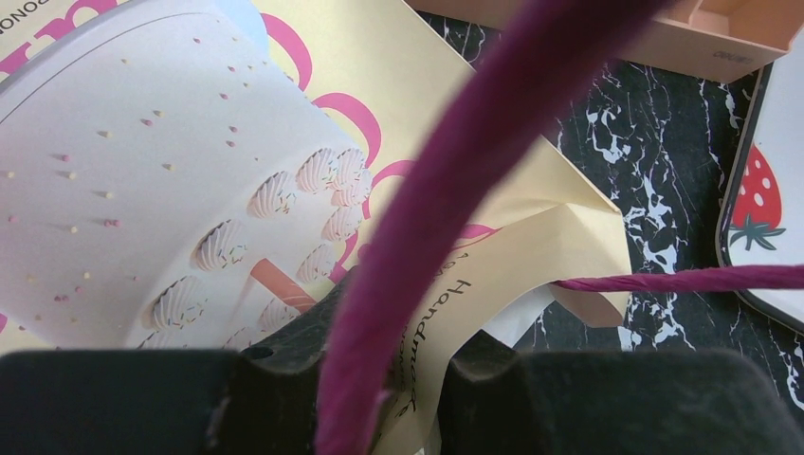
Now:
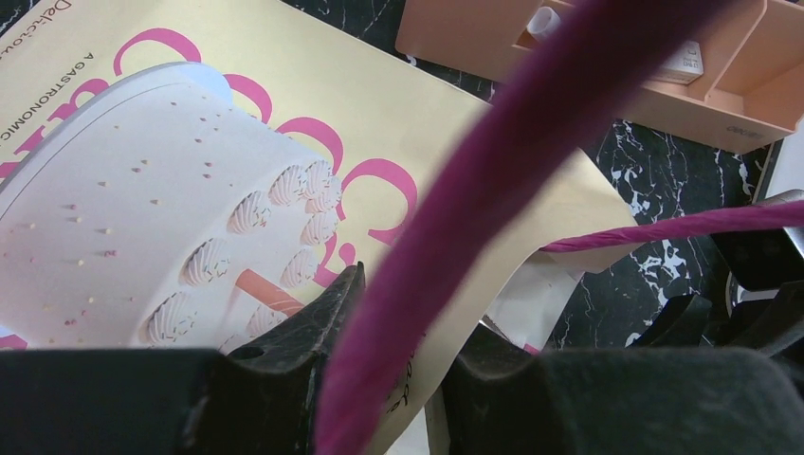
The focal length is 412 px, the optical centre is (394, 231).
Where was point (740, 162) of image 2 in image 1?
[727, 92]
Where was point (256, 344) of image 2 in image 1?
on the gripper
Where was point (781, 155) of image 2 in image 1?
[771, 81]
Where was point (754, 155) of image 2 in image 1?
[741, 84]
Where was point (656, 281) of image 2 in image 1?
[641, 234]
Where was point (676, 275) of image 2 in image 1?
[662, 225]
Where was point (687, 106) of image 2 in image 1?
[671, 31]
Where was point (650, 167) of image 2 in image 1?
[630, 105]
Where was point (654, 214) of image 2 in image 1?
[636, 159]
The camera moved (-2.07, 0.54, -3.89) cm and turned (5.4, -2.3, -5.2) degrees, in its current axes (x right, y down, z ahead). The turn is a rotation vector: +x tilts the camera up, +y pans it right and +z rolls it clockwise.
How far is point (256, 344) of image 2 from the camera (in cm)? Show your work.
In image 1: it moves with the camera, so can't triangulate
Depth by eye ≈ 8.3 cm
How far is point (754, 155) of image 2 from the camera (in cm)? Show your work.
In image 1: (741, 84)
Lens distortion: small
With the camera's turn undone = (741, 84) rotated by (-5.4, 2.3, 5.2) degrees = (771, 155)
Shift in x = 771 - 754 = 17 px
Pixels from centre = 771 - 394 = 377 px
Depth = (focal length * move right - pixels from centre * move ahead) / shift = (412 * (-2.07) - 377 * (-3.89)) / 17 = (-852.84 - (-1466.53)) / 17 = 613.69 / 17 = 36.1 cm
